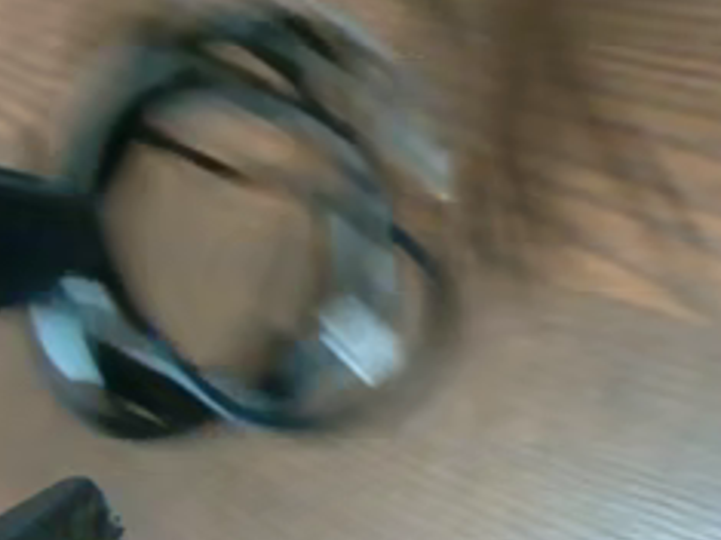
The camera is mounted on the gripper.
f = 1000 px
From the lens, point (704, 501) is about 31 cm away.
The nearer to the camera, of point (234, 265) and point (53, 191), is point (53, 191).
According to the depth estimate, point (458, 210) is 39 cm from the camera.
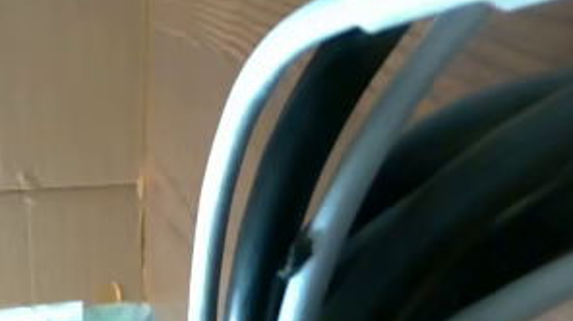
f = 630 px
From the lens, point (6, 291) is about 96 cm away.
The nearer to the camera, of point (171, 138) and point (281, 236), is point (281, 236).
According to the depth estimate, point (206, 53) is 65 cm from the camera.
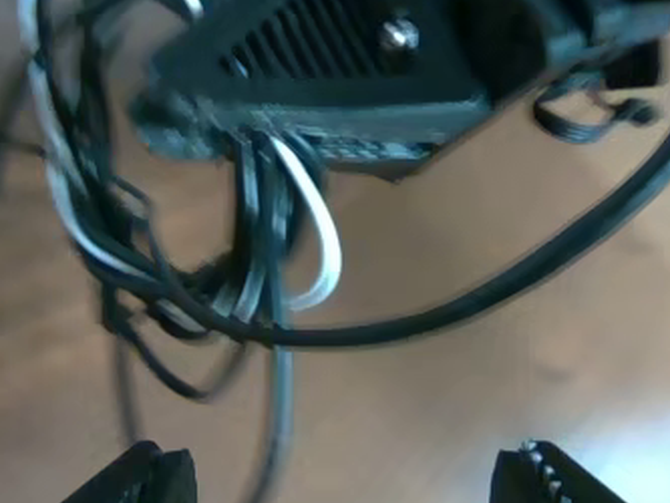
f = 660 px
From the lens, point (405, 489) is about 36 cm away.
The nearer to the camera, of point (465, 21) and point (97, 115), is point (465, 21).
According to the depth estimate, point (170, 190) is 37 cm from the camera.
